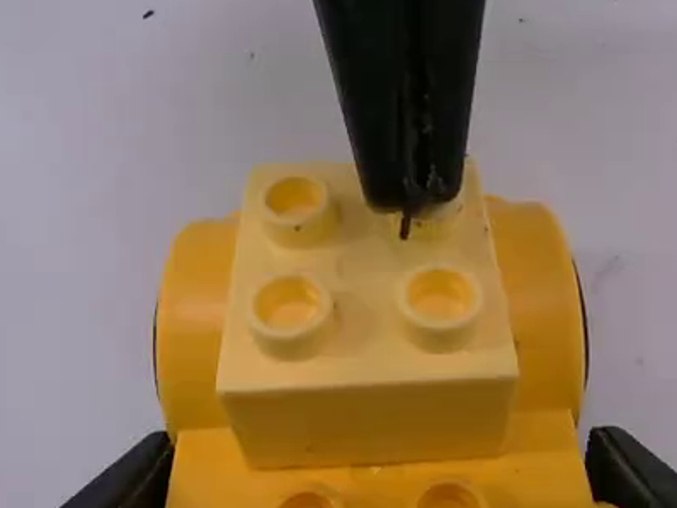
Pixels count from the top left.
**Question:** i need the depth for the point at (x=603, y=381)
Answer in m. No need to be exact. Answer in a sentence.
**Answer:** The depth at the point at (x=603, y=381) is 0.11m.

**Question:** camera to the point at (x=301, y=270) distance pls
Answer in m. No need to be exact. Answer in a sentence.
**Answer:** Looking through the camera, the point at (x=301, y=270) is about 0.08m away.

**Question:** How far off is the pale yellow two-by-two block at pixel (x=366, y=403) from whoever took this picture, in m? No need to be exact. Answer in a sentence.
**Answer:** The picture puts the pale yellow two-by-two block at pixel (x=366, y=403) at a depth of 0.08m.

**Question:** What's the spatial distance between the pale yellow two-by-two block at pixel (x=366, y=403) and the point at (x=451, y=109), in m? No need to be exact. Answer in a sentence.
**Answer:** The direct distance between the pale yellow two-by-two block at pixel (x=366, y=403) and the point at (x=451, y=109) works out to 0.03m.

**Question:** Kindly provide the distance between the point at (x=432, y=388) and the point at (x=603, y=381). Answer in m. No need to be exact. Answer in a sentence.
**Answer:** The distance of the point at (x=432, y=388) from the point at (x=603, y=381) is about 0.05m.

